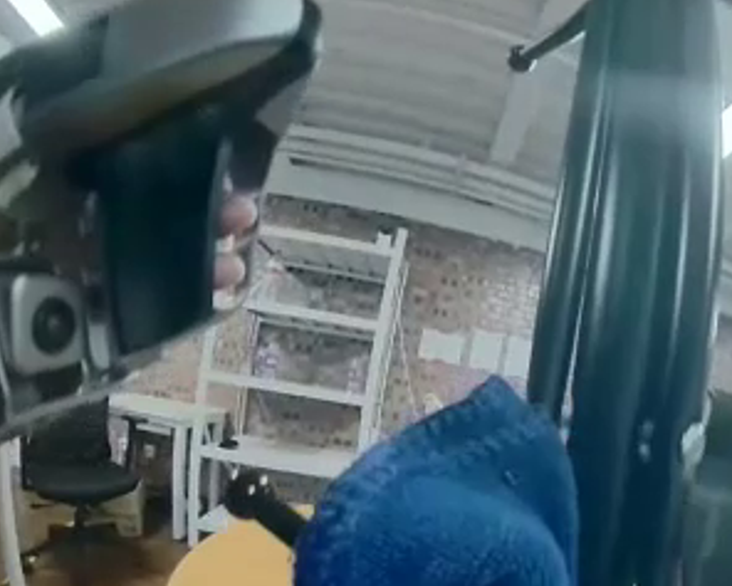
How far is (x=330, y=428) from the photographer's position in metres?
2.65

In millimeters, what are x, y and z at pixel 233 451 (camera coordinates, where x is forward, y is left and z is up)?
(2100, 789, -824)

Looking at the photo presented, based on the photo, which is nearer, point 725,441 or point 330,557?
point 330,557

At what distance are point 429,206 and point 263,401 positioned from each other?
1850 millimetres

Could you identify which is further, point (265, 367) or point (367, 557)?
point (265, 367)

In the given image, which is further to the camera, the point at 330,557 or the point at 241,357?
the point at 241,357

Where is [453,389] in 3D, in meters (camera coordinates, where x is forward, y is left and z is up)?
(2.618, -0.604, -0.681)

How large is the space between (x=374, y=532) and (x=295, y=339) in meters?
2.83

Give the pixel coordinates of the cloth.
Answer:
(436, 540)

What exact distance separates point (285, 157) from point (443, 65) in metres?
1.40

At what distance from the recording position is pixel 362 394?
2.17 m

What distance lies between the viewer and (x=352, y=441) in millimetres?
2606

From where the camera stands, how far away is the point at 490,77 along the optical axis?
7.142 feet

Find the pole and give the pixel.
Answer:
[636, 275]

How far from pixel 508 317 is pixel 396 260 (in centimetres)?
104.3

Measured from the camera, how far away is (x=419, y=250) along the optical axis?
2.90 m

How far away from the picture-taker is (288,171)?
315.5 cm

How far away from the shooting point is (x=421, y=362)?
2.70m

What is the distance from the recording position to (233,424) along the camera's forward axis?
9.041ft
